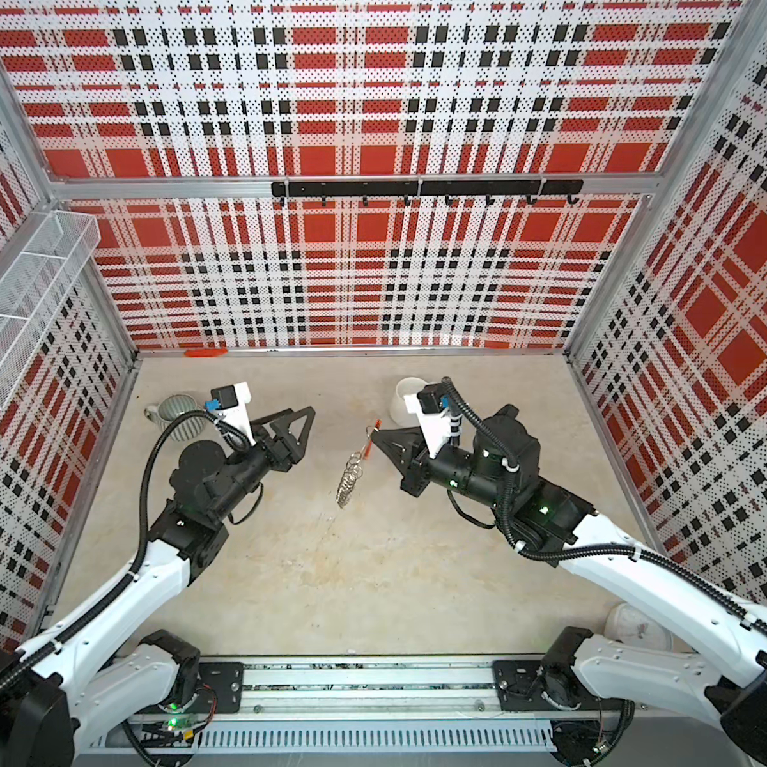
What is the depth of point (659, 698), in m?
0.54
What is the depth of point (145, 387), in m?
1.19
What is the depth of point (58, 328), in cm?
98.4
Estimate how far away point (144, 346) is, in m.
1.28
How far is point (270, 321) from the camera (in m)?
1.25
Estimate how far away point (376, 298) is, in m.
1.18
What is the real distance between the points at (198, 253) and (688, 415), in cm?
105.8
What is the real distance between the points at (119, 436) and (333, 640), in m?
0.66
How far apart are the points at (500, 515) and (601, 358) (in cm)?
81.5
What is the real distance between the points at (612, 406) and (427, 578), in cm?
64.0
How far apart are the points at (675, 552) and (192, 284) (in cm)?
118.6
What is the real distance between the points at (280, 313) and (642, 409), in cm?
86.8
